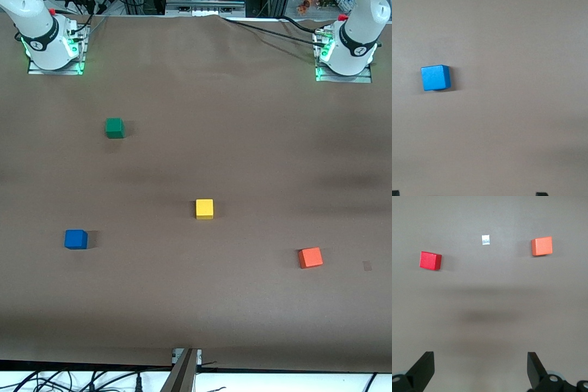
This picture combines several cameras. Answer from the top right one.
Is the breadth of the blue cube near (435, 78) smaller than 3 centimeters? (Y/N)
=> N.
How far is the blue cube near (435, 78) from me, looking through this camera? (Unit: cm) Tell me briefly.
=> The camera is 47.4 centimeters from the blue cube near (435, 78).
